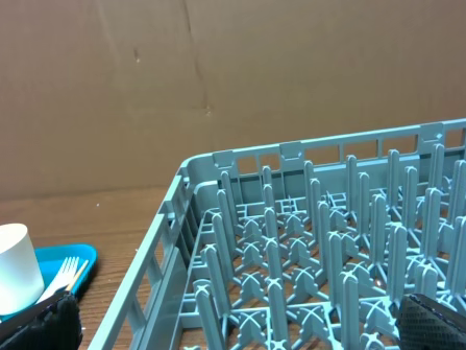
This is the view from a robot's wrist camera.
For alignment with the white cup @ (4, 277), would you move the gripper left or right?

Easy: left.

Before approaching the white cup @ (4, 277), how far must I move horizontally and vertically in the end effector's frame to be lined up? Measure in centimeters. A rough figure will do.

It's 25 centimeters to the left and 16 centimeters down in the gripper's frame.

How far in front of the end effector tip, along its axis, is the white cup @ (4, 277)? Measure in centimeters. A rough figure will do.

Something like 21 centimeters.

